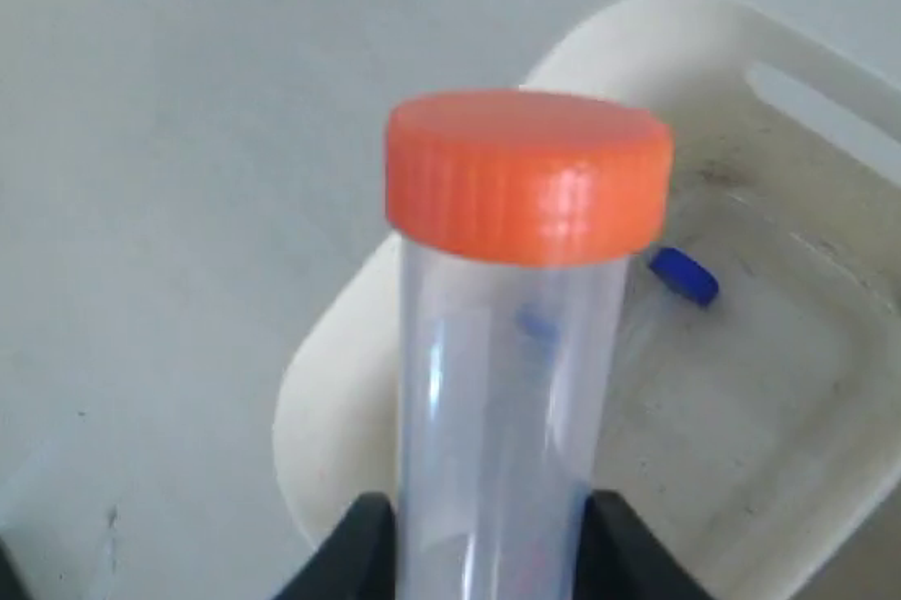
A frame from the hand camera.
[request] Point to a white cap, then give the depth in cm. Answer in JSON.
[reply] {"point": null, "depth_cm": null}
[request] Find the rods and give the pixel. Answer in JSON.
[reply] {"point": null}
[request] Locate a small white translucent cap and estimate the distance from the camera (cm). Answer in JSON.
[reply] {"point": null, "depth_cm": null}
